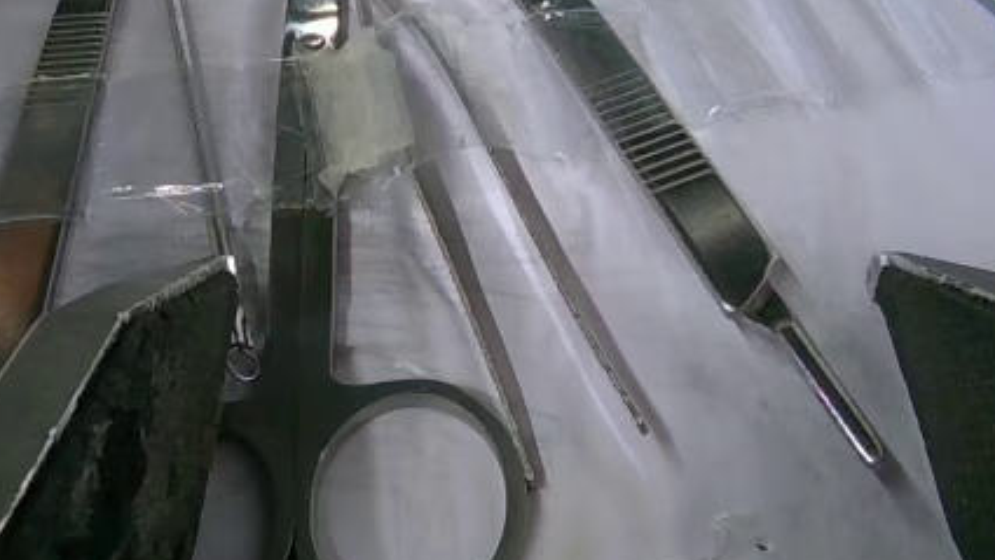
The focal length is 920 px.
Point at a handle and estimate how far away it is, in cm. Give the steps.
Position in the image: (820, 376)
Edges: (783, 322), (881, 465)
Apparent size = √((881 − 783)² + (465 − 322)²) = 173 px
Real size ≈ 1.7 cm
Distance from the camera = focal length × real size ÷ apparent size = 920 × 1.7 ÷ 173 = 9.0 cm
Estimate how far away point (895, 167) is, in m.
0.11
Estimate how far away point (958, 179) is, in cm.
10.8
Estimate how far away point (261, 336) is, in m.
0.10
